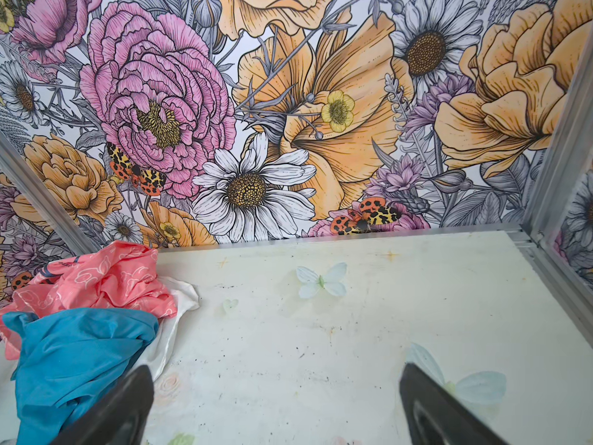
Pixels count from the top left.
If you measured straight from the spot at pixel (x=344, y=239) to the spot at pixel (x=176, y=226) with a ruler, what would you get? I need it in cm. Just the number.

47

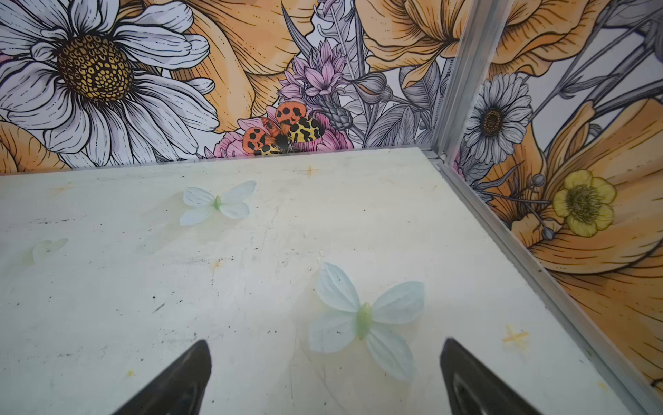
If you measured straight from the spot at pixel (x=586, y=135) to the spot at pixel (x=218, y=137) with a ruler, what would you get? I need it in cm. Just the number.

50

